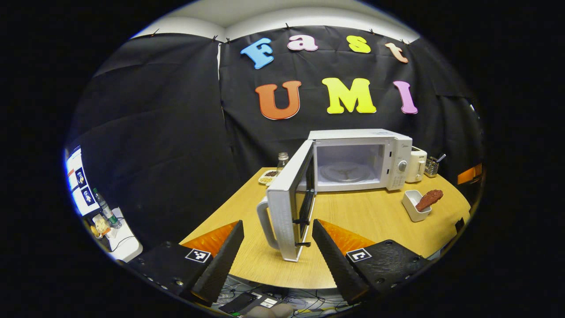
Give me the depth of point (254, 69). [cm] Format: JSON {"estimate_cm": 78.1}
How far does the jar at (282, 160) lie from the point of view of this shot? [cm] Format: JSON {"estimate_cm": 41.7}
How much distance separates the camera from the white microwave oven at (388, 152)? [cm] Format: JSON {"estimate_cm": 40.5}
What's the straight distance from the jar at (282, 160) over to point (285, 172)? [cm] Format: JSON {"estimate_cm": 19.7}
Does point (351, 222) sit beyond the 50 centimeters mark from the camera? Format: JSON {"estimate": false}
